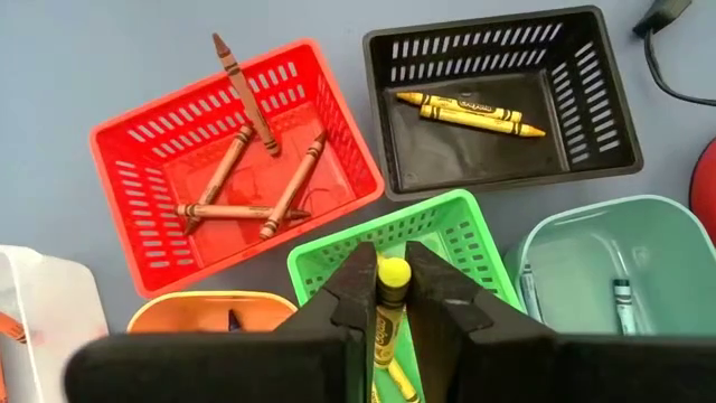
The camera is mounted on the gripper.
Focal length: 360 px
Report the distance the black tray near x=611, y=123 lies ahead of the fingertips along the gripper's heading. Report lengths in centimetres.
13.4 cm

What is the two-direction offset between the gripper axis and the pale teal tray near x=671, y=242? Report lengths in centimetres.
right by 17.7 cm / down by 4.3 cm

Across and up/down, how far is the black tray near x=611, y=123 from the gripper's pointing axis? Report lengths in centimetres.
right by 15.1 cm / up by 2.1 cm

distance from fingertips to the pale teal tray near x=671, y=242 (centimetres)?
20.5 cm

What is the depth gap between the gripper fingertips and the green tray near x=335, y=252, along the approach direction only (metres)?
0.102 m

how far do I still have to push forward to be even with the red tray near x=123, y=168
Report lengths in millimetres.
126 mm

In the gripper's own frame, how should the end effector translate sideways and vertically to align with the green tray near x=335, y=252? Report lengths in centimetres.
left by 2.3 cm / down by 5.3 cm

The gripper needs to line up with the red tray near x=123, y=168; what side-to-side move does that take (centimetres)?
left by 15.8 cm

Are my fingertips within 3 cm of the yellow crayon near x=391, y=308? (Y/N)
Y

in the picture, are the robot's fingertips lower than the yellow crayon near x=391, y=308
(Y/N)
N

